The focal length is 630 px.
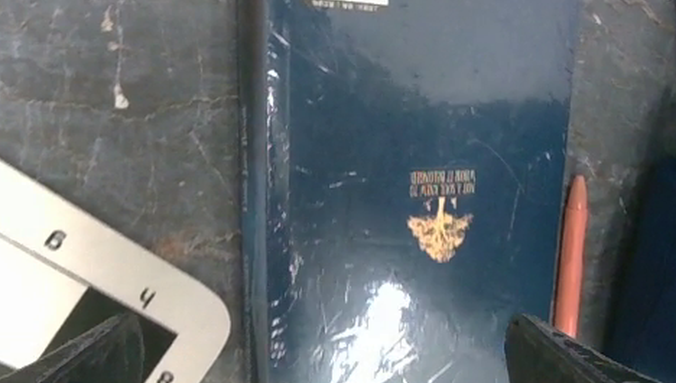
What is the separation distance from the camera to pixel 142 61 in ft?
0.71

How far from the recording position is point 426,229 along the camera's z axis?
0.845 ft

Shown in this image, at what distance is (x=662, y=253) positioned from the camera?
1.019 ft

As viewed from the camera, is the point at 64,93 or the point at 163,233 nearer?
the point at 64,93

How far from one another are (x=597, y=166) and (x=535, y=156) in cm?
7.2

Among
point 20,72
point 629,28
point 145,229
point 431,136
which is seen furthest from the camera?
point 629,28

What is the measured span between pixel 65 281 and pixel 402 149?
13.2 cm

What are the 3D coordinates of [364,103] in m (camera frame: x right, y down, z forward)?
(0.010, -0.032, 0.237)

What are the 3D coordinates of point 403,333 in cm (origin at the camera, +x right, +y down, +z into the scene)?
(2.8, 6.0, 25.8)

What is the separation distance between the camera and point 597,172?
1.094 feet

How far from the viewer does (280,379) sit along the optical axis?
0.770 ft

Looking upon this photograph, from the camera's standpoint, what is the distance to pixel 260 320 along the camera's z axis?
23.2 centimetres

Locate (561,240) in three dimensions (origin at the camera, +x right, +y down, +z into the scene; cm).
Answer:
(11.7, 2.6, 32.8)

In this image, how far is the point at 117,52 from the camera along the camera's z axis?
0.21m

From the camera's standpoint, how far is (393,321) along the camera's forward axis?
25.6 centimetres

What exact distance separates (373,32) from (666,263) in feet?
0.62

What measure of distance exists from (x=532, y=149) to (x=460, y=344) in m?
0.09

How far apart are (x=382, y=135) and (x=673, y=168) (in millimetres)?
182

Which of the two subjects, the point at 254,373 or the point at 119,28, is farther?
the point at 254,373

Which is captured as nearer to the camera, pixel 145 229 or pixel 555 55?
pixel 145 229

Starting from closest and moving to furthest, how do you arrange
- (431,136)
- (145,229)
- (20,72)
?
(20,72), (145,229), (431,136)

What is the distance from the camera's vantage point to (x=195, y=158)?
0.23m

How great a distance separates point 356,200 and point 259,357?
0.07 metres
